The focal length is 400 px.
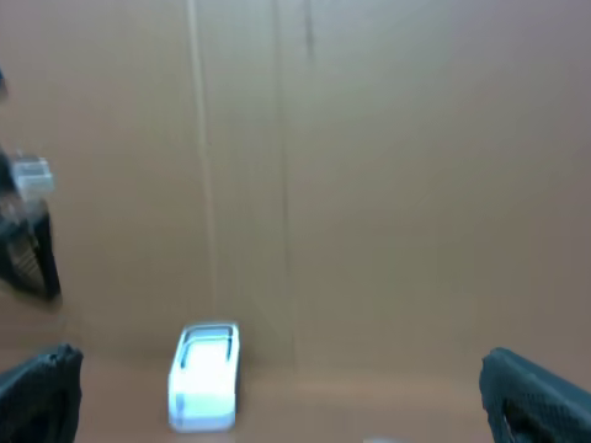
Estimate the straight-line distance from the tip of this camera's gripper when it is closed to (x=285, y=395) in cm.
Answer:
53.2

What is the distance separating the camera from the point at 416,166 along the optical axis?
23.01 inches

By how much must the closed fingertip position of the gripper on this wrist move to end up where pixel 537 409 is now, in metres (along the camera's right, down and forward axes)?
(0.047, 0.001, -0.020)

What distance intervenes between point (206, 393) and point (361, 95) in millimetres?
471

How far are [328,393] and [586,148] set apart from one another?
487mm

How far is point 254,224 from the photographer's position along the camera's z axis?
2.159 feet

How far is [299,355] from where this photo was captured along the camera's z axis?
0.665 meters

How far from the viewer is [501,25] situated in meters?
0.535

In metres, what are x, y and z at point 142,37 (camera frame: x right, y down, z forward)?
(-0.259, -0.311, 0.667)

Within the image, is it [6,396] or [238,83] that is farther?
[238,83]

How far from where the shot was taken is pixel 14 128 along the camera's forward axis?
76.1 cm

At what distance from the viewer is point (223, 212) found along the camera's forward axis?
669 millimetres

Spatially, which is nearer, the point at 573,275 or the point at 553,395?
the point at 553,395

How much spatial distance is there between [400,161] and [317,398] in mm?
361

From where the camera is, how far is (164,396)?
598mm

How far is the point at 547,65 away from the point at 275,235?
45.1 centimetres

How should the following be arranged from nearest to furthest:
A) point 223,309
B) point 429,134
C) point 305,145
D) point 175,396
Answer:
1. point 175,396
2. point 429,134
3. point 305,145
4. point 223,309

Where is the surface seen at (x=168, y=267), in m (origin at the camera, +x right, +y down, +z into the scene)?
(-0.227, 0.082, 0.708)

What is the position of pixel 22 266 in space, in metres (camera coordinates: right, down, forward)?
(-0.202, 0.033, 0.291)

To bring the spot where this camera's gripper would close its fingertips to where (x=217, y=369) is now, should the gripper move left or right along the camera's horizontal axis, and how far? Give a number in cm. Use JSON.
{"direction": "left", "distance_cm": 10.4}

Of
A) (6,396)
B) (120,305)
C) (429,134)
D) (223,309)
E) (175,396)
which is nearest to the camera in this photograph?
(6,396)

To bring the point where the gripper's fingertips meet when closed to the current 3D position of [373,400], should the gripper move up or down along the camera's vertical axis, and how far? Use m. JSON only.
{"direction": "down", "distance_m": 0.212}

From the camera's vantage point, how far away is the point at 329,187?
62.0cm

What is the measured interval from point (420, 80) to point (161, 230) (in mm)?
487

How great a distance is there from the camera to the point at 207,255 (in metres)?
0.686

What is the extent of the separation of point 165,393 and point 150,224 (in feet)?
0.927

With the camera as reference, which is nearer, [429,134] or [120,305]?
[429,134]
